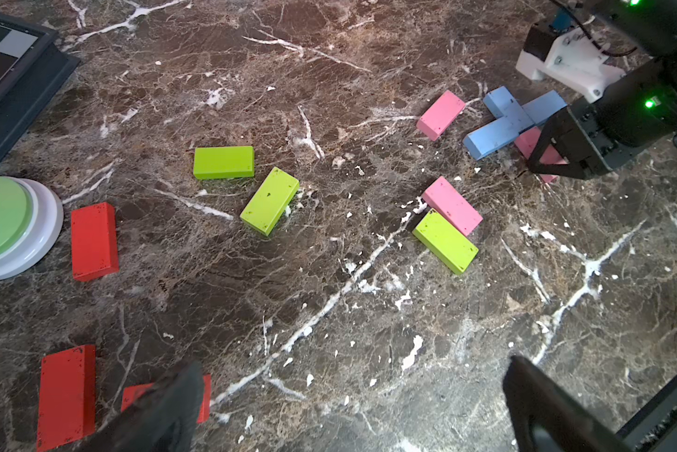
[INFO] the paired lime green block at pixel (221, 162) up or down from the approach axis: Down.
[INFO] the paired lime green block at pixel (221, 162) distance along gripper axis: 9 inches.
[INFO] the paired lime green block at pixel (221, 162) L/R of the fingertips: Left.
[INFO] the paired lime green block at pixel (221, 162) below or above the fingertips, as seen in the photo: Above.
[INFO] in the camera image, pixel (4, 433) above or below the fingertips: Below.
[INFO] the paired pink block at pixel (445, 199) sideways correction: Right: 4 inches.
